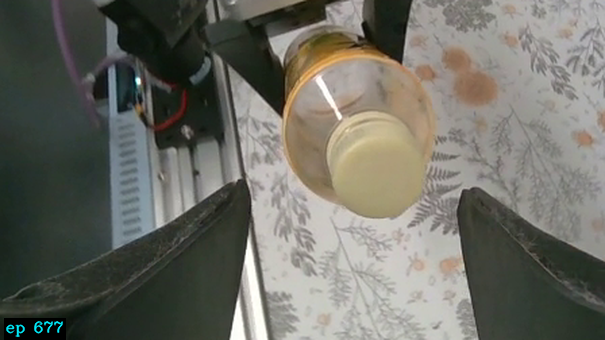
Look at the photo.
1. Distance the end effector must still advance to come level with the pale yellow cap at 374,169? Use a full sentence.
The pale yellow cap at 374,169 lies ahead of the gripper tips, along the gripper axis, by 1.5 cm.
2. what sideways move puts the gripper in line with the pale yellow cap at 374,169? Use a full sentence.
In the left-right direction, the pale yellow cap at 374,169 is displaced from the claw by 0.6 cm to the right.
